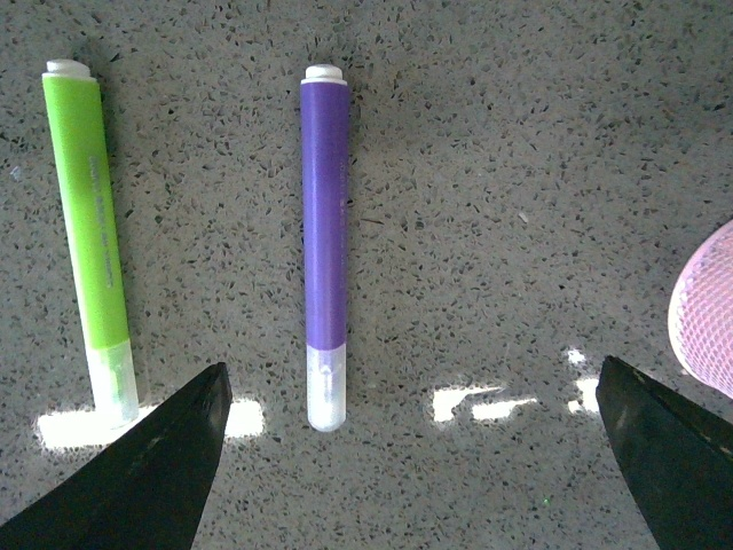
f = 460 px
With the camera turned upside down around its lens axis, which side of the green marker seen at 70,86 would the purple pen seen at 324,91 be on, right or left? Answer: Left.
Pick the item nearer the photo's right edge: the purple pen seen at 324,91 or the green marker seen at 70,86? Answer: The purple pen.
